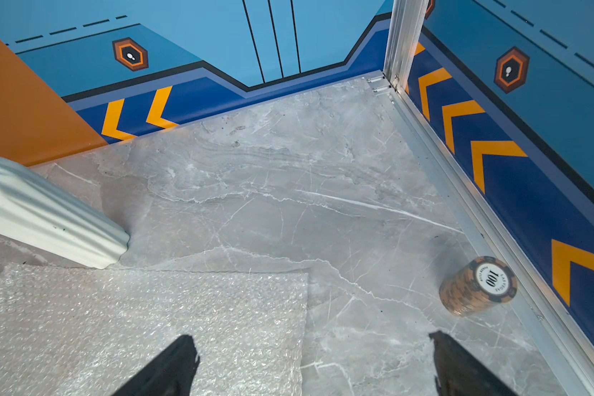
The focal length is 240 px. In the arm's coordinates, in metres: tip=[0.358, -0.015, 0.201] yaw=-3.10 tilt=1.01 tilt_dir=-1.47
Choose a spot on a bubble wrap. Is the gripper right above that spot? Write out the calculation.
Bubble wrap: at (144, 327)
Spot straight below the gripper: (330, 359)
Error right in the image: about -0.221 m
Error up in the image: about 0.030 m
Image right, in the arm's axes = (cos(yaw), sin(yaw)) = (cos(-3.10), sin(-3.10)) = (-0.999, -0.042)
Image up, in the arm's axes = (-sin(yaw), cos(yaw)) = (0.042, -0.999)
Move = error right * image right + error up * image up = -0.221 * (-0.999, -0.042) + 0.030 * (0.042, -0.999) = (0.222, -0.021) m
Goal = tip + move = (0.358, -0.015) + (0.222, -0.021) = (0.580, -0.036) m
Distance to move = sqrt(0.222^2 + (-0.021)^2) = 0.223 m
Lined up (within 0.02 m)? 0.223 >= 0.02, so no
